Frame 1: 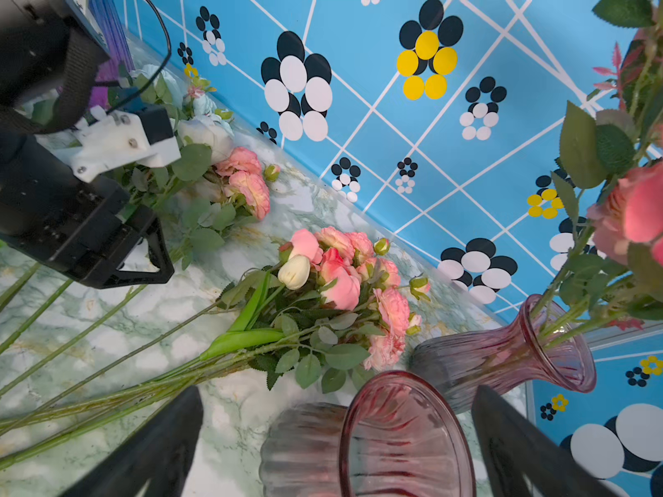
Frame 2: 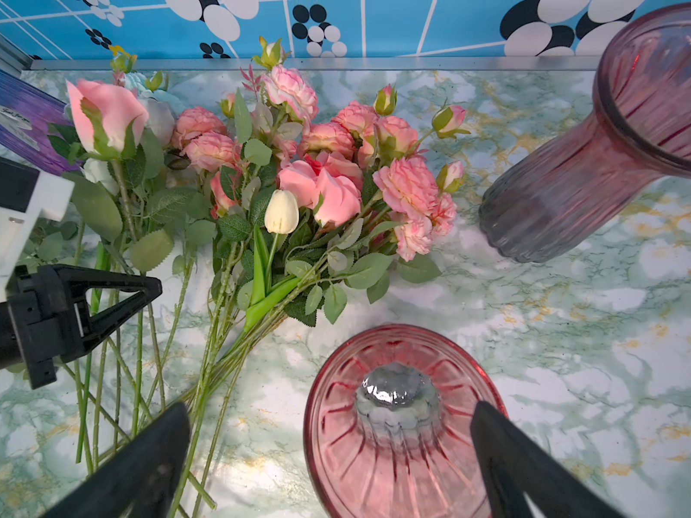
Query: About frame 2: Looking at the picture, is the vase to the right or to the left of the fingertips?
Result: right
